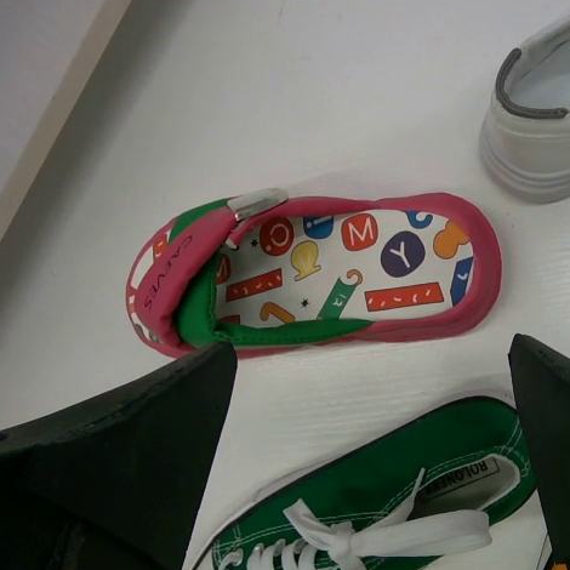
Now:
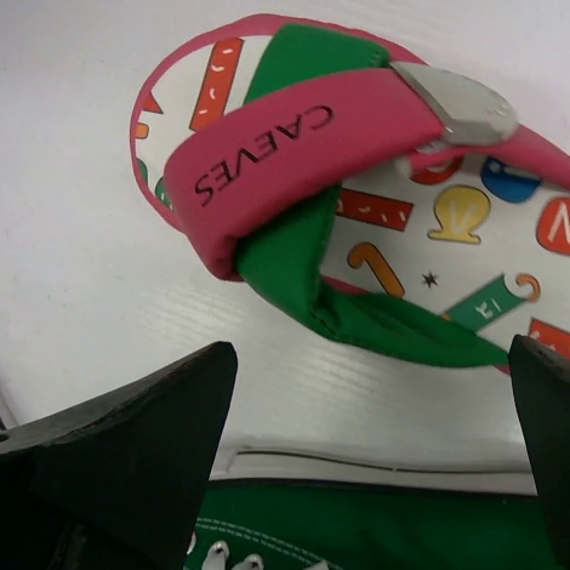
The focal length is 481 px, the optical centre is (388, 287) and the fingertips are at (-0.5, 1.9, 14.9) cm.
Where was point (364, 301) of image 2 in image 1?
[270, 331]
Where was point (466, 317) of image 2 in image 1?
[330, 311]
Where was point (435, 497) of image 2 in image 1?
[378, 443]
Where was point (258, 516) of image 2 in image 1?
[278, 515]
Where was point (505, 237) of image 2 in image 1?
[331, 257]
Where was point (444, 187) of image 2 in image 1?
[291, 250]
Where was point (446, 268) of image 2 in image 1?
[310, 291]
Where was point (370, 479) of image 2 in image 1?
[335, 457]
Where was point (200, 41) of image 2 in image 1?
[146, 246]
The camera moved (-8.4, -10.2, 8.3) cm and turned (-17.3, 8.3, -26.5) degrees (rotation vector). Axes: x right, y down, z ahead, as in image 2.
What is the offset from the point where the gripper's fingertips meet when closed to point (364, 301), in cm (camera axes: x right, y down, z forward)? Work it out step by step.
Match in image 1: (270, 331)
Lens distortion: small
Without the rotation = (270, 331) rotated by (17.3, -8.3, 26.5) degrees = (216, 108)
Parallax in y = 108 − 301 = -193 px
Pixels from centre = 108 − 287 = -179 px
Depth = (focal length × move down − pixels from centre × move ahead) / parallax = (481 × (-10.2) − (-179) × 8.3) / (-193) = (-4906.2 − (-1485.7)) / (-193) = -3420.5 / (-193) = 17.7 cm
Right of the camera = (x − centre x) × depth / focal length = (364 − 388) × 17.7 / 481 = -0.9 cm
Down from the camera = (y − centre y) × depth / focal length = (301 − 287) × 17.7 / 481 = 0.5 cm
From the fingertips = (right, down, depth) − fingertips = (-0.9, 0.5, 17.7) − (-0.5, 1.9, 14.9) = (-0.4, -1.4, 2.8) cm
Between the fingers? no
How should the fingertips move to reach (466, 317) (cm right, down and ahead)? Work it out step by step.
Match in image 1: (330, 311)
Lens distortion: small
Without the rotation = (330, 311) rotated by (17.3, -8.3, 26.5) degrees = (286, 119)
Parallax in y = 119 − 317 = -198 px
Pixels from centre = 119 − 287 = -168 px
Depth = (focal length × move down − pixels from centre × move ahead) / parallax = (481 × (-10.2) − (-168) × 8.3) / (-198) = (-4906.2 − (-1394.4)) / (-198) = -3511.8 / (-198) = 17.7 cm
Right of the camera = (x − centre x) × depth / focal length = (466 − 388) × 17.7 / 481 = 2.9 cm
Down from the camera = (y − centre y) × depth / focal length = (317 − 287) × 17.7 / 481 = 1.1 cm
From the fingertips = (right, down, depth) − fingertips = (2.9, 1.1, 17.7) − (-0.5, 1.9, 14.9) = (3.4, -0.8, 2.8) cm
Between the fingers? no
